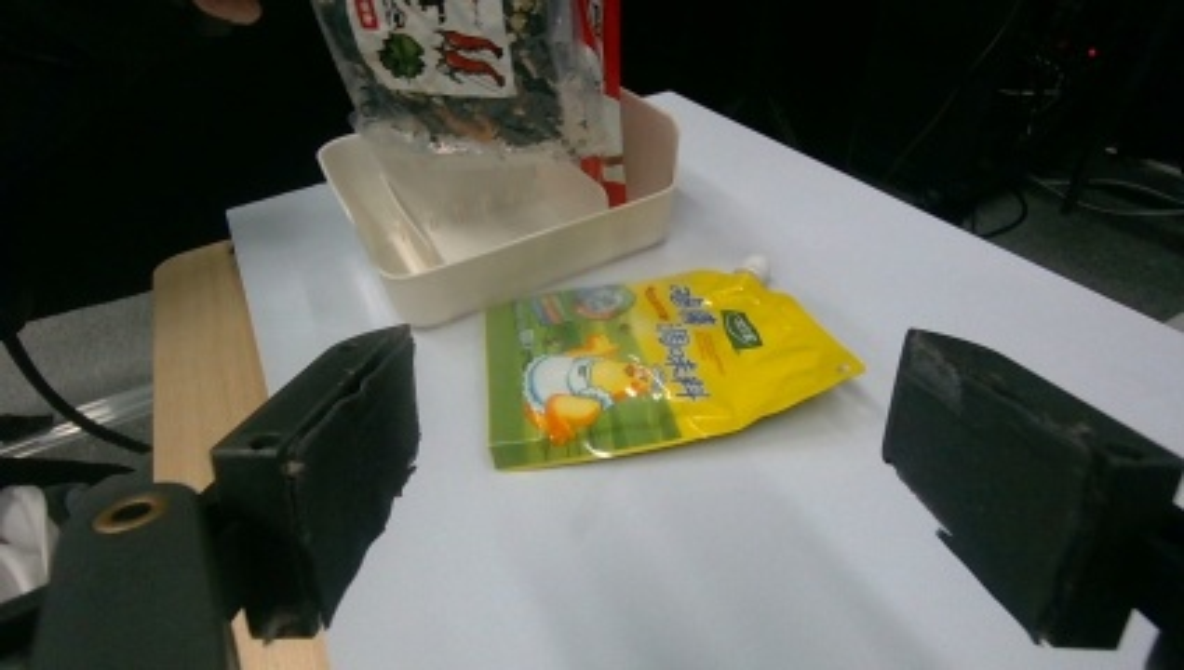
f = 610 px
Which way, right or left, should the wooden strip be pushed, as seen from the camera, to bring it to the middle of the picture? Format: JSON Answer: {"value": "right"}
Would a gripper starting at the left edge of the image have less or more risk of hitting the wooden strip than one at the right edge? Format: JSON Answer: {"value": "more"}
